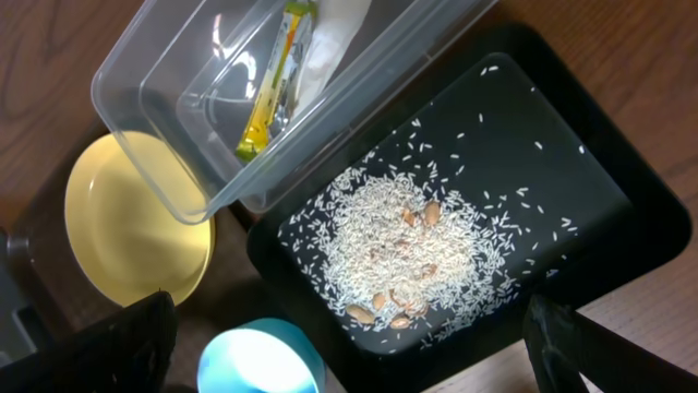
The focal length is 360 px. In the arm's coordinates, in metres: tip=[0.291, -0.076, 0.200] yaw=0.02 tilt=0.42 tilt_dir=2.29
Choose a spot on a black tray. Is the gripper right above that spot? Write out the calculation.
Black tray: pixel (597, 187)
Spot straight below the gripper: (415, 211)
Gap right in the image ≈ 0.129 m
Gap up in the image ≈ 0.023 m
Image right, in the arm's axes = (cos(yaw), sin(yaw)) = (cos(0.02), sin(0.02)) = (1.000, 0.020)
Image up, in the arm's axes = (-sin(yaw), cos(yaw)) = (-0.020, 1.000)
Move = gap right × image right + gap up × image up = 0.129 × (1.000, 0.020) + 0.023 × (-0.020, 1.000) = (0.129, 0.026) m
Target = tip + move = (0.291, -0.076) + (0.129, 0.026) = (0.420, -0.050) m
Length of the move = √(0.129² + 0.026²) = 0.132 m
Lined up (within 0.02 m)? 0.132 ≥ 0.02, so no
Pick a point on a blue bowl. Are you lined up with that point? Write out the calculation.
Blue bowl: pixel (260, 358)
Spot straight below the gripper: (415, 211)
Gap right in the image ≈ -0.149 m
Gap up in the image ≈ -0.157 m
Image right, in the arm's axes = (cos(yaw), sin(yaw)) = (cos(0.02), sin(0.02)) = (1.000, 0.020)
Image up, in the arm's axes = (-sin(yaw), cos(yaw)) = (-0.020, 1.000)
Move = gap right × image right + gap up × image up = -0.149 × (1.000, 0.020) + (-0.157) × (-0.020, 1.000) = (-0.146, -0.160) m
Target = tip + move = (0.291, -0.076) + (-0.146, -0.160) = (0.145, -0.236) m
Length of the move = √((-0.146)² + (-0.160)²) = 0.217 m
Lined up (within 0.02 m)? 0.217 ≥ 0.02, so no
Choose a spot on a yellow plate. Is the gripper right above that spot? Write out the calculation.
Yellow plate: pixel (142, 251)
Spot straight below the gripper: (415, 211)
Gap right in the image ≈ -0.288 m
Gap up in the image ≈ -0.058 m
Image right, in the arm's axes = (cos(yaw), sin(yaw)) = (cos(0.02), sin(0.02)) = (1.000, 0.020)
Image up, in the arm's axes = (-sin(yaw), cos(yaw)) = (-0.020, 1.000)
Move = gap right × image right + gap up × image up = -0.288 × (1.000, 0.020) + (-0.058) × (-0.020, 1.000) = (-0.287, -0.064) m
Target = tip + move = (0.291, -0.076) + (-0.287, -0.064) = (0.004, -0.140) m
Length of the move = √((-0.287)² + (-0.064)²) = 0.294 m
Lined up (within 0.02 m)? 0.294 ≥ 0.02, so no
